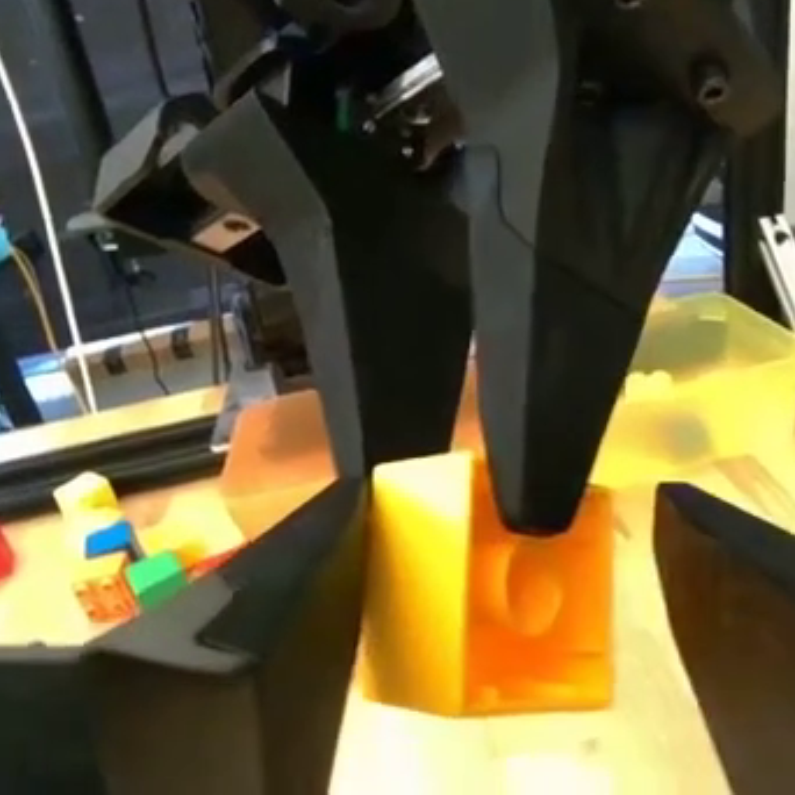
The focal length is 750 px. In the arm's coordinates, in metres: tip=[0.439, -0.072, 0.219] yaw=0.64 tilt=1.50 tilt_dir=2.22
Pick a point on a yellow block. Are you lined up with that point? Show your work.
Yellow block: at (489, 598)
Spot straight below the gripper: (494, 515)
Error right in the picture: about -0.002 m
Error up in the picture: about -0.017 m
Picture right, in the arm's axes = (cos(yaw), sin(yaw)) = (cos(0.64), sin(0.64)) = (0.802, 0.597)
Picture up, in the arm's axes = (-sin(yaw), cos(yaw)) = (-0.597, 0.802)
Move = error right * picture right + error up * picture up = -0.002 * (0.802, 0.597) + (-0.017) * (-0.597, 0.802) = (0.009, -0.015) m
Goal = tip + move = (0.439, -0.072) + (0.009, -0.015) = (0.448, -0.087) m
Distance to move = sqrt(0.009^2 + (-0.015)^2) = 0.017 m
Lined up (within 0.02 m)? 0.017 < 0.02, so yes
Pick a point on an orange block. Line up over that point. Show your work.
Orange block: at (101, 586)
Spot straight below the gripper: (494, 515)
Error right in the picture: about -0.245 m
Error up in the picture: about 0.270 m (as if seen from straight overhead; perspective puts the point's pixel below the landing spot)
Picture right, in the arm's axes = (cos(yaw), sin(yaw)) = (cos(0.64), sin(0.64)) = (0.802, 0.597)
Picture up, in the arm's axes = (-sin(yaw), cos(yaw)) = (-0.597, 0.802)
Move = error right * picture right + error up * picture up = -0.245 * (0.802, 0.597) + 0.270 * (-0.597, 0.802) = (-0.358, 0.070) m
Goal = tip + move = (0.439, -0.072) + (-0.358, 0.070) = (0.081, -0.002) m
Distance to move = sqrt((-0.358)^2 + 0.070^2) = 0.365 m
Lined up before the move (within 0.02 m)? 0.365 >= 0.02, so no
